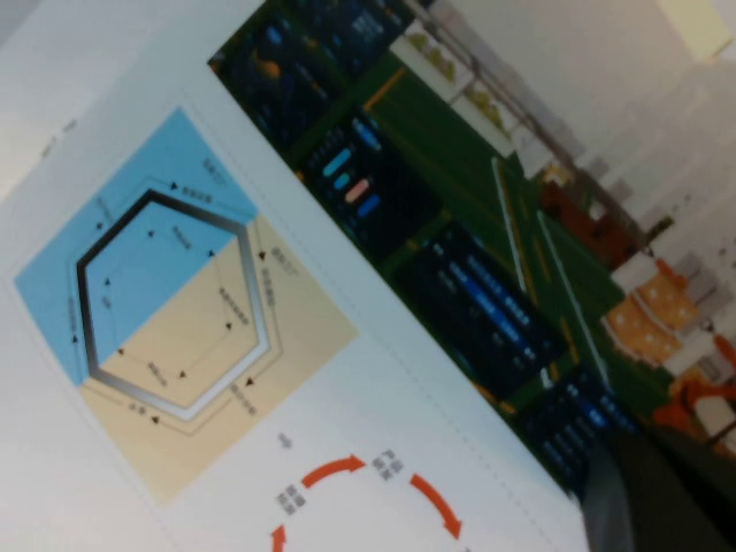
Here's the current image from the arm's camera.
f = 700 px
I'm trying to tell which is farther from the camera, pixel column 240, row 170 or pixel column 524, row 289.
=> pixel column 240, row 170
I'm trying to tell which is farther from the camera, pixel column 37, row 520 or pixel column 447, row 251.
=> pixel column 37, row 520
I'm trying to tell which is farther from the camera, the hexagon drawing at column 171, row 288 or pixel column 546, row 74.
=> hexagon drawing at column 171, row 288
